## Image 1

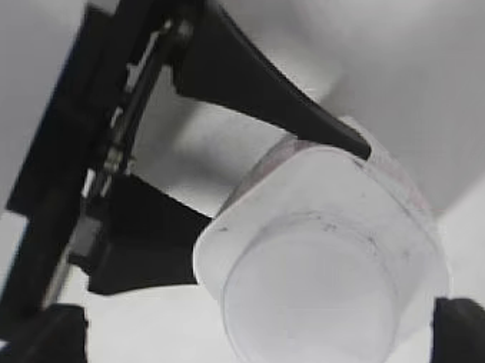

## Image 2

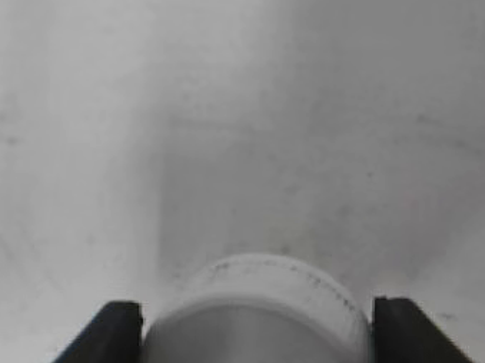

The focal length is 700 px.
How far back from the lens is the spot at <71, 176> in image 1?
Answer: Roughly 20 cm from the viewpoint.
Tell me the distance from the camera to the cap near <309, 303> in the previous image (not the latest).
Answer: Estimated at 16 cm.
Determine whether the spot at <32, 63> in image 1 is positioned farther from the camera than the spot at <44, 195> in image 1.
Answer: Nope.
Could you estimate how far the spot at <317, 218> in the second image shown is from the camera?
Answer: It's roughly 14 cm from the lens.
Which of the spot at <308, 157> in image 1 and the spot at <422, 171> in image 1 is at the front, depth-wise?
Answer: Looks like the spot at <308, 157> in image 1.
